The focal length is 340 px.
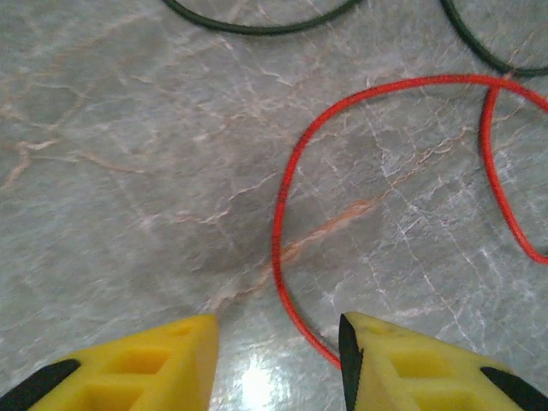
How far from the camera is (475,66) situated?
5.31 inches

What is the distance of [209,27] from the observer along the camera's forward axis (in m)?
0.127

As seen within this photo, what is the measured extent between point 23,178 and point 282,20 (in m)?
0.117

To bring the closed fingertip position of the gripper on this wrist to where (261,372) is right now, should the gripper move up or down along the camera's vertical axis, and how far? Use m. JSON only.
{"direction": "down", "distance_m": 0.034}

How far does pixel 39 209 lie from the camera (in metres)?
0.129

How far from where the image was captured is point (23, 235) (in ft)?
0.424

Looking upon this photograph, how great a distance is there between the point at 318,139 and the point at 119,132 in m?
0.077

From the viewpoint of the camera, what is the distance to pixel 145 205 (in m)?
0.131

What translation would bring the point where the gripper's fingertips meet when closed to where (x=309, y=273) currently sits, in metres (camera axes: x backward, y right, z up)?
(-0.043, 0.015, 0.008)

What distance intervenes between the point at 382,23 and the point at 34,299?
175 millimetres

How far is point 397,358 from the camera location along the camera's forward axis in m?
0.071

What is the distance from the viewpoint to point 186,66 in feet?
0.423

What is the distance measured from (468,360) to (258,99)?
0.107m

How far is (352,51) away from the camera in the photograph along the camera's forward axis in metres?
0.132

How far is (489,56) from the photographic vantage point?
0.133 meters

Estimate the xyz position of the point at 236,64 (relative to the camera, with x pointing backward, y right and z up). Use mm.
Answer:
(-130, -13, 55)

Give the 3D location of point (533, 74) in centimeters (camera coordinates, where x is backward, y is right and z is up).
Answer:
(-13.4, 10.6, 5.3)

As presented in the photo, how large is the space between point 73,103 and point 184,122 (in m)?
0.043

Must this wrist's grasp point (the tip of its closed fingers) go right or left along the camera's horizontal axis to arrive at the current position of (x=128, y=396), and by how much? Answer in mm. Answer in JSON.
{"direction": "left", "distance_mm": 26}

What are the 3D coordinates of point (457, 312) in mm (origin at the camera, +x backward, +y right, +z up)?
(-141, 79, -45)

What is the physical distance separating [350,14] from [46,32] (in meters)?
0.116

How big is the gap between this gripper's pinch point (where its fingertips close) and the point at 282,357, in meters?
0.052
